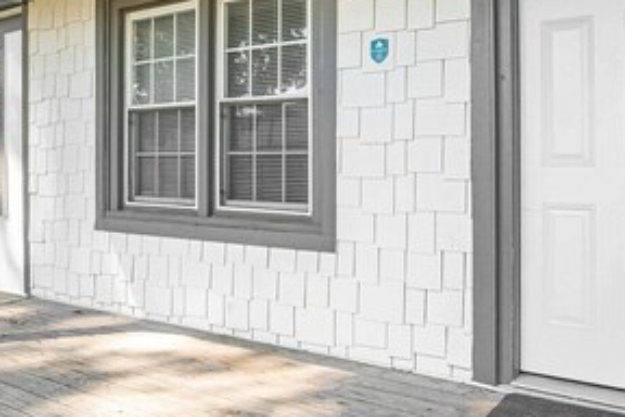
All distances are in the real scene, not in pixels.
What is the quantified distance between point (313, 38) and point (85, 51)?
6.76 feet

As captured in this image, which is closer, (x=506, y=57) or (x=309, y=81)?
(x=506, y=57)

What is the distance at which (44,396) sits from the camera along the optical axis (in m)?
3.10

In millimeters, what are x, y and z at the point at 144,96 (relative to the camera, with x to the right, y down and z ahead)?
(-1167, -791, 4580)

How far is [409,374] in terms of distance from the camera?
129 inches

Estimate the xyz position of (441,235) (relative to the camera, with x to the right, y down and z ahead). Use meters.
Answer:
(0.62, 0.12, 3.14)

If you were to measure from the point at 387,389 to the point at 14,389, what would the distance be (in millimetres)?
1746

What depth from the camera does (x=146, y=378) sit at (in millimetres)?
3290

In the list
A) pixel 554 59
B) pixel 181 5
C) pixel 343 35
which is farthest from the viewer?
pixel 181 5

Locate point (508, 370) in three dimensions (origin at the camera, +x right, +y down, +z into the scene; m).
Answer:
(0.89, 0.72, 2.99)

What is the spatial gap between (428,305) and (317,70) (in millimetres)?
1374

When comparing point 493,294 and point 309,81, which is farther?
point 309,81

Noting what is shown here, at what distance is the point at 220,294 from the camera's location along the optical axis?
4048mm

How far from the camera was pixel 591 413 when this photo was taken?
268 cm

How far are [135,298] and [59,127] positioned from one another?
1503 millimetres

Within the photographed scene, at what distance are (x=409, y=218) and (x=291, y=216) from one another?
2.61 ft

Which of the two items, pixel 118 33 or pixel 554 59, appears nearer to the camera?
pixel 554 59

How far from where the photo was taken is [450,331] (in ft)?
10.3

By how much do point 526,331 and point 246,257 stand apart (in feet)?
5.45

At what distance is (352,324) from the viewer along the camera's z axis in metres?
3.48

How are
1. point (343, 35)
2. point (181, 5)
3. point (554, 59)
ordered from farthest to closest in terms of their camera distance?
point (181, 5)
point (343, 35)
point (554, 59)

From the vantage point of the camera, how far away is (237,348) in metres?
3.80

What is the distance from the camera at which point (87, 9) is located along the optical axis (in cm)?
474
